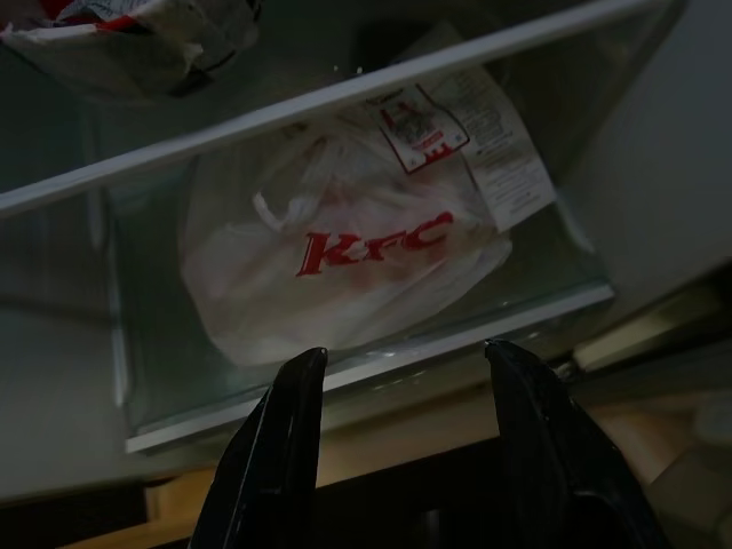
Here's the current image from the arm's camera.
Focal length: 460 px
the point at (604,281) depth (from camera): 333 mm
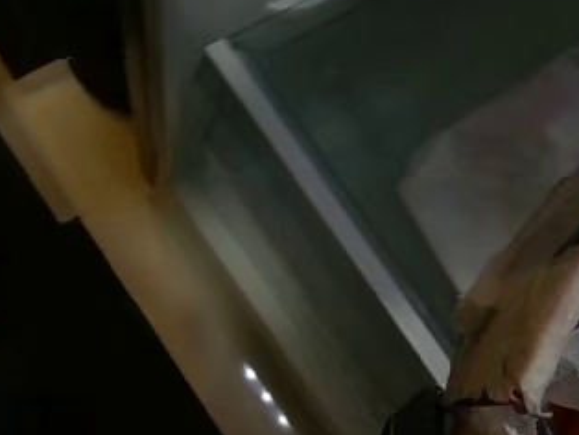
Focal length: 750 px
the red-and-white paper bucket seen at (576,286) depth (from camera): 71 mm
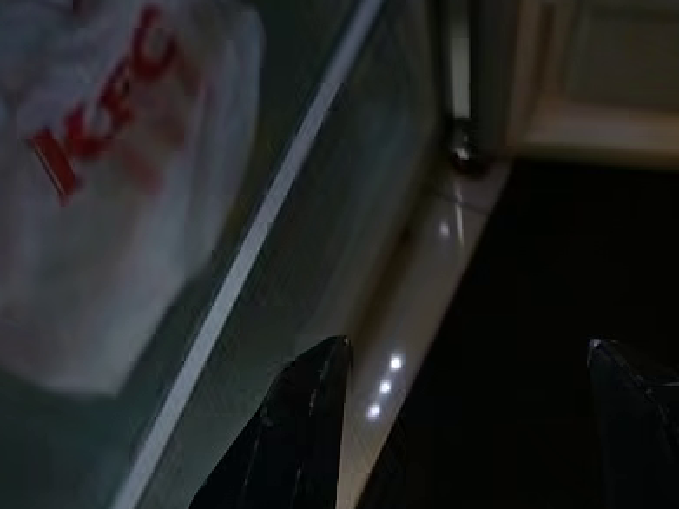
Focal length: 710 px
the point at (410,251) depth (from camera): 633 mm
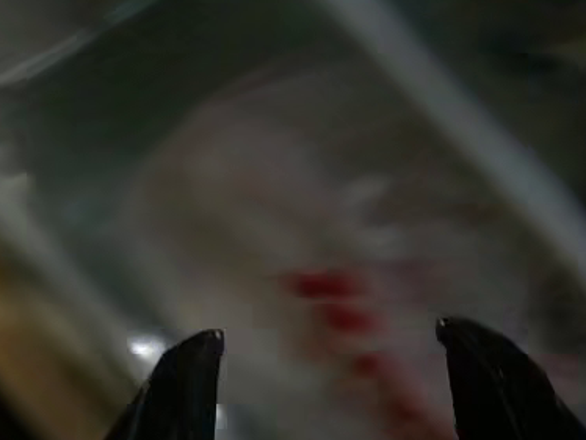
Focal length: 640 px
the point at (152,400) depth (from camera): 86 mm
